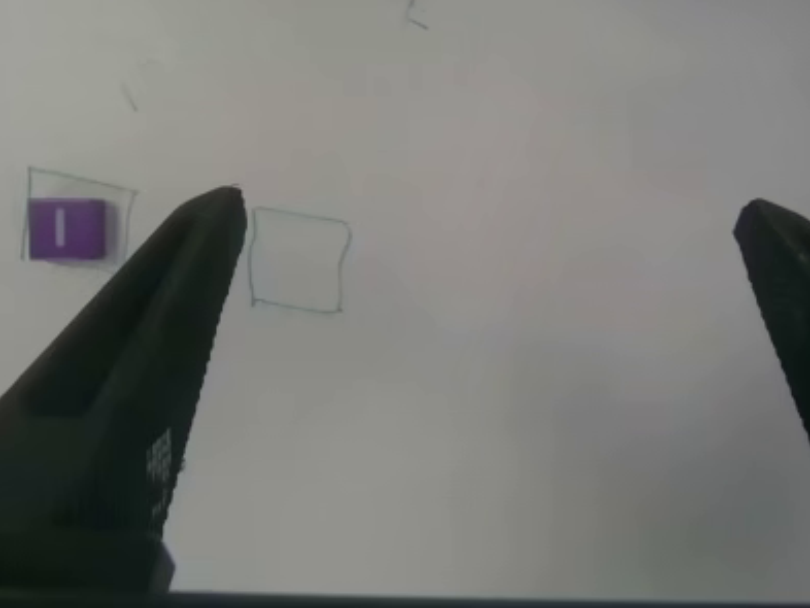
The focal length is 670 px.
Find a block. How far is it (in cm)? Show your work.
Location: (64, 219)
Edge pixels: (29, 228), (104, 228)
Apparent span = 104 - 29 = 75 px
Real span ~ 3.4 cm
Distance from the camera = focal length * real span / apparent span = 670 * 3.4 / 75 = 30.4 cm
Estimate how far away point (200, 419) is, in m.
0.342
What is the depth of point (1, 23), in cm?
32.5
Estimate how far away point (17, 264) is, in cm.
33.0
